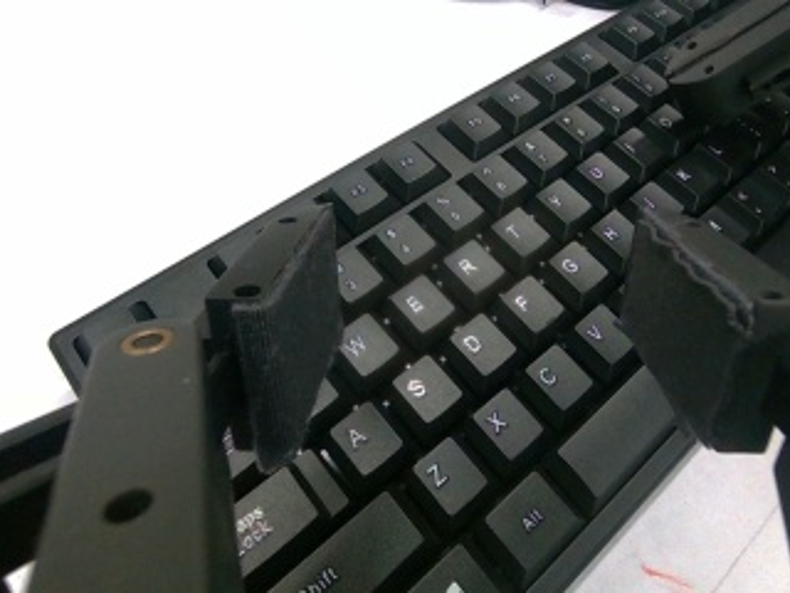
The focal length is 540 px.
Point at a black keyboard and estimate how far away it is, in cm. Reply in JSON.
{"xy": [494, 445], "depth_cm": 12.8}
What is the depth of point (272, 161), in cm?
19.2
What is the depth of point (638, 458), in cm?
13.2
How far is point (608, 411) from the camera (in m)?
0.135
